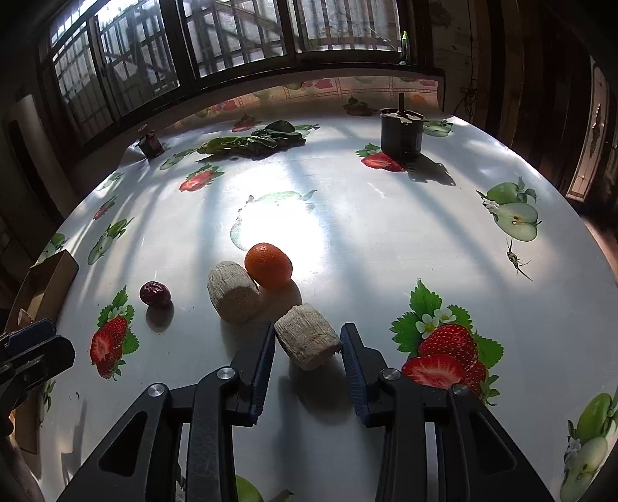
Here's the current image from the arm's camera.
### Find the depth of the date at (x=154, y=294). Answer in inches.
approximately 6.2 in

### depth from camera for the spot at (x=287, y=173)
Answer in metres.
approximately 0.278 m

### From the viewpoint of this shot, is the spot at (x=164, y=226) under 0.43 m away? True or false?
true

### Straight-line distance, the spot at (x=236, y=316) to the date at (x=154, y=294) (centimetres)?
approximately 7.8 cm

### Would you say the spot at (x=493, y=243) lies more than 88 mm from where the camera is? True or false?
true

